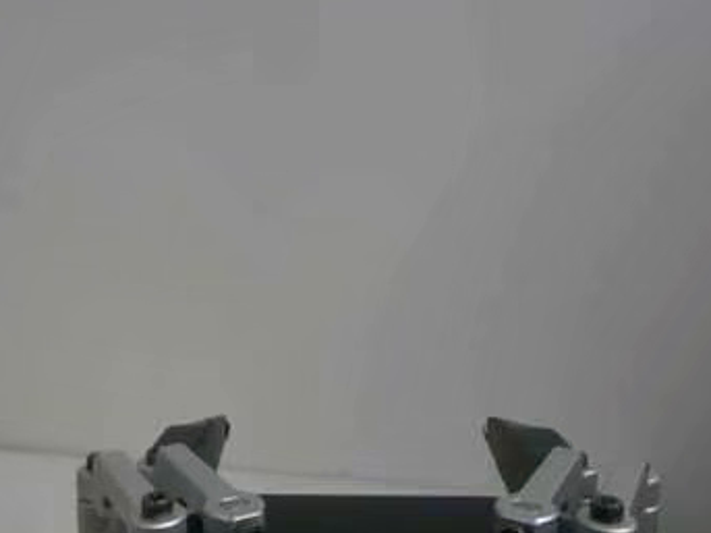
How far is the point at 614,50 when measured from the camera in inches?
20.34

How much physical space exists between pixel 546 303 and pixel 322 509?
0.431 m

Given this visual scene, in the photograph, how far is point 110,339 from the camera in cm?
59.6

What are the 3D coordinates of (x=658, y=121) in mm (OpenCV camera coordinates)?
(229, -110, 524)

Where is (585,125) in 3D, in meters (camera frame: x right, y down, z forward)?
(0.176, -0.108, 0.529)

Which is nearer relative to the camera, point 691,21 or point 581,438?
point 691,21

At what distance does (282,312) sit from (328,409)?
95 millimetres

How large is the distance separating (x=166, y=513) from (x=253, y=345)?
0.447 m

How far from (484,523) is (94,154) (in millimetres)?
505

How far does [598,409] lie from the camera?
57.4 cm

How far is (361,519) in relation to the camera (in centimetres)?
15.6

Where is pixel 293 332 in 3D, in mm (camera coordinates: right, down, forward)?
(-54, 57, 581)

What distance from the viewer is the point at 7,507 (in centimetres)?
53.3

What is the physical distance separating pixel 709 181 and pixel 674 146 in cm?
3.9

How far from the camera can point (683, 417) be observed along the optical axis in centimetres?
57.1

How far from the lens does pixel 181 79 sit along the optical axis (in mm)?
549

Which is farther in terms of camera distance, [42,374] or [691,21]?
[42,374]

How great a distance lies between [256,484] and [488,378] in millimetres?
219

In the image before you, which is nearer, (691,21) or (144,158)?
(691,21)

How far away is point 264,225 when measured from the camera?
1.854ft

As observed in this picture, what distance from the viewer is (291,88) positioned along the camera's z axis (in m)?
0.542
